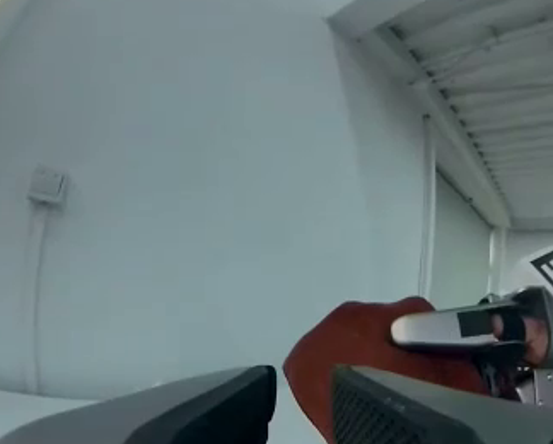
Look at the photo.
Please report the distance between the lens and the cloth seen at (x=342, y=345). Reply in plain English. The distance from the camera to the cloth seen at (x=342, y=345) is 0.18m.
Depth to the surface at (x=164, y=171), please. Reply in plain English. The depth at the surface at (x=164, y=171) is 0.69m.
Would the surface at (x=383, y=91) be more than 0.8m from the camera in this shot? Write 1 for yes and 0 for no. 1
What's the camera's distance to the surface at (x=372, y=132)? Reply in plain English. The camera is separated from the surface at (x=372, y=132) by 1.28m.
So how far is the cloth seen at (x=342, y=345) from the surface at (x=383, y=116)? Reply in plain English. Measured point to point, the cloth seen at (x=342, y=345) and the surface at (x=383, y=116) are 1.48m apart.
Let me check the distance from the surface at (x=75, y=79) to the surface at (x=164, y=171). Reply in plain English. The vector from the surface at (x=75, y=79) to the surface at (x=164, y=171) has a length of 0.36m.
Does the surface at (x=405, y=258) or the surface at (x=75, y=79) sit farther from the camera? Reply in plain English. Between the surface at (x=405, y=258) and the surface at (x=75, y=79), the more distant from the lens is the surface at (x=405, y=258).
